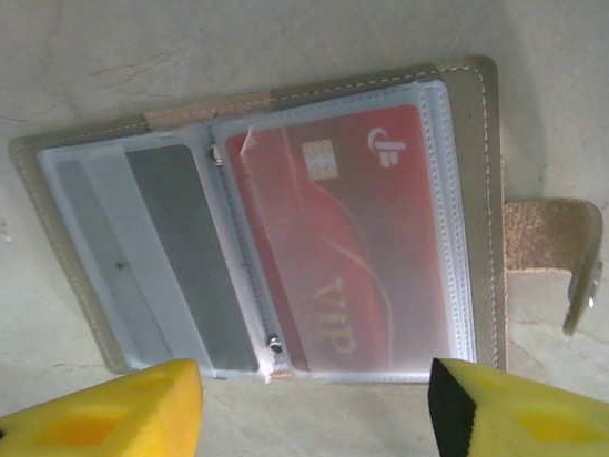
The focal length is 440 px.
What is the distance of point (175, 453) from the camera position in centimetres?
7.9

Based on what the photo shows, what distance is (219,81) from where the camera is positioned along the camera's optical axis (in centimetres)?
12.7

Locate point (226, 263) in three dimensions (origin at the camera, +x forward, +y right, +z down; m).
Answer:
(0.143, -0.025, 0.011)

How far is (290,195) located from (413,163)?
36mm

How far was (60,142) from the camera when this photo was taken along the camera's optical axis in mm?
150

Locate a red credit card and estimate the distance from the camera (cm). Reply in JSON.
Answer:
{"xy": [342, 239], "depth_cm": 12.9}

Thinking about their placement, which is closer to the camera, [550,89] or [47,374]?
[550,89]

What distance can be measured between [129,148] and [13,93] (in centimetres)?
5.3

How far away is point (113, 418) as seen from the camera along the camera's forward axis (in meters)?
0.070

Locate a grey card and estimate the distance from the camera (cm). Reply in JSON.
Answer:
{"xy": [171, 251], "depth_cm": 14.7}

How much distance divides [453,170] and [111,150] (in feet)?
0.341

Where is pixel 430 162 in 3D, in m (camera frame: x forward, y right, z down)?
(0.114, 0.033, -0.017)

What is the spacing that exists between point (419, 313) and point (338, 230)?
0.036 meters

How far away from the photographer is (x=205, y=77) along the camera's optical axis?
0.127 meters

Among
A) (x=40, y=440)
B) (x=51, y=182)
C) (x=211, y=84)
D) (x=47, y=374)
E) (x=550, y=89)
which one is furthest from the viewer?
(x=47, y=374)

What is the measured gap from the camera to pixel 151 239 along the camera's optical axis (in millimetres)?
147

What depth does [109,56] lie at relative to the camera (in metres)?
0.133

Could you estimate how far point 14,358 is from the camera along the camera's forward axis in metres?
0.220

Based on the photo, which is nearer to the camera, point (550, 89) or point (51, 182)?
point (550, 89)
